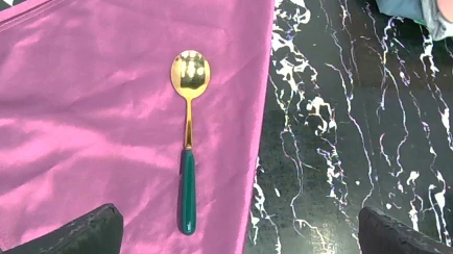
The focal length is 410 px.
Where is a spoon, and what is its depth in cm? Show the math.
Position in the image: (191, 73)
Endpoints: (191, 50), (191, 233)
Size in pixels = 233 − 50 = 183 px
Physical size ≈ 18.7 cm
Depth = focal length × physical size / size in pixels = 410 × 18.7 / 183 = 41.9 cm
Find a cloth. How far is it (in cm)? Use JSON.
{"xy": [50, 111], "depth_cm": 37.1}
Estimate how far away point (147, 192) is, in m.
0.387
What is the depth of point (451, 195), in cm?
51.5
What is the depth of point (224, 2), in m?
0.451
